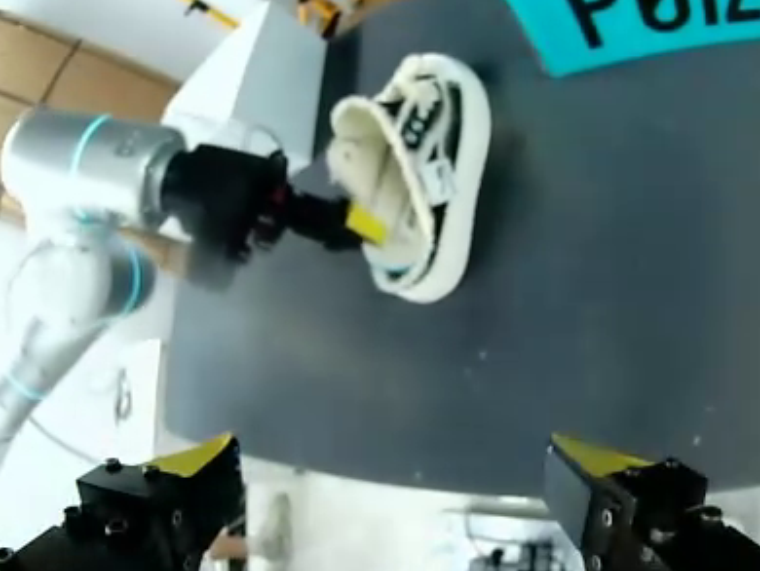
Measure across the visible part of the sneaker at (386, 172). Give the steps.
Real size ≈ 13.7 cm
Endpoints: (328, 164), (479, 186)
Apparent size = sqrt((479 - 328)^2 + (186 - 164)^2) = 153 px
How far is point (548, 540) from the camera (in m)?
0.776
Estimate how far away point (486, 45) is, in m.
0.404
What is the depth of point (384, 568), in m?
1.139
